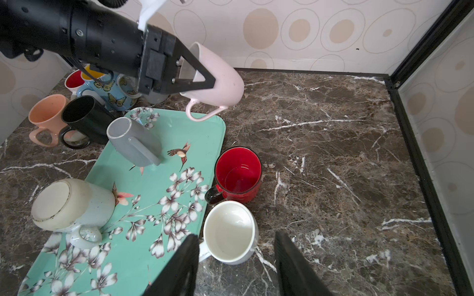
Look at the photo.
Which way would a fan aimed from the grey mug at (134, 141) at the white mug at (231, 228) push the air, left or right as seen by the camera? right
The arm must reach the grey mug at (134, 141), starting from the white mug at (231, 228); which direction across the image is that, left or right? left
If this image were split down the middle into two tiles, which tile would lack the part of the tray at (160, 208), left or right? right
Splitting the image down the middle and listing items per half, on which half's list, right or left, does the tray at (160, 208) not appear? right
